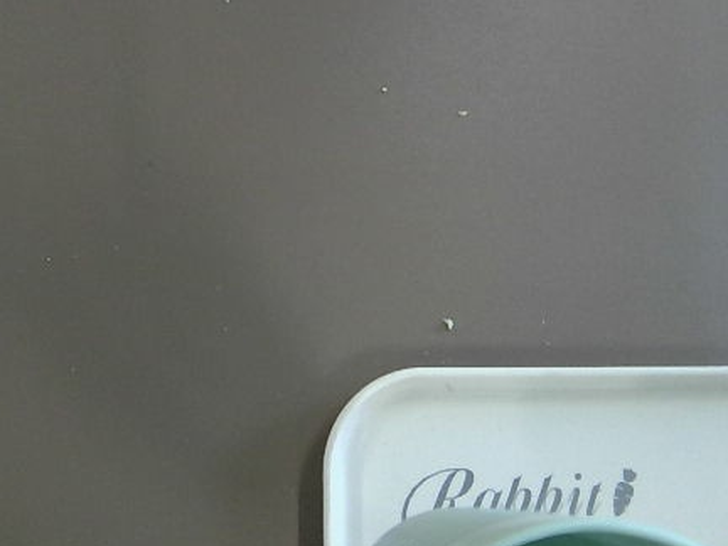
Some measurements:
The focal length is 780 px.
Seen from the camera, point (509, 347) lies at a depth of 0.295 meters.
Seen from the camera, point (435, 211) lies at a depth of 0.296 meters.
Seen from the camera, point (26, 53) lies at a depth of 0.271 meters.
Seen from the camera, point (192, 364) lies at a depth of 0.270 meters.
